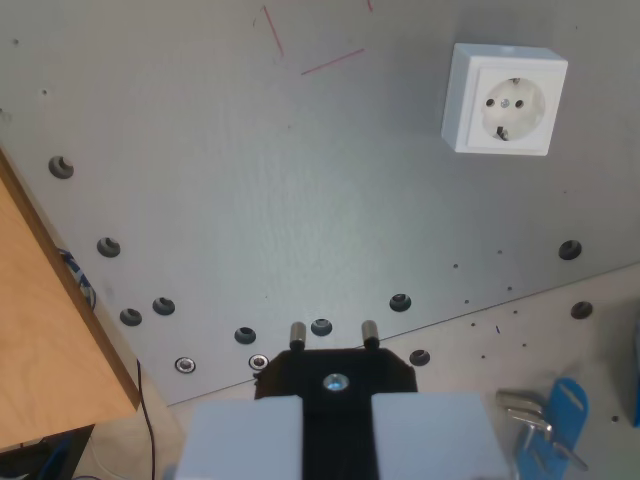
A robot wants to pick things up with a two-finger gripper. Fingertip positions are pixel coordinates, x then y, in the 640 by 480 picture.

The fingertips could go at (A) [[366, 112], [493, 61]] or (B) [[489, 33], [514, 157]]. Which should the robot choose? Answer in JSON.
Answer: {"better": "B", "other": "finger_hits_object"}

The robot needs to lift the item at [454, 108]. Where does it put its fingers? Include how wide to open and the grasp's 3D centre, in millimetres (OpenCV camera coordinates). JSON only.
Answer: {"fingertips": [[436, 96], [561, 101]], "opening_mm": 83, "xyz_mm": [117, -98, 406]}

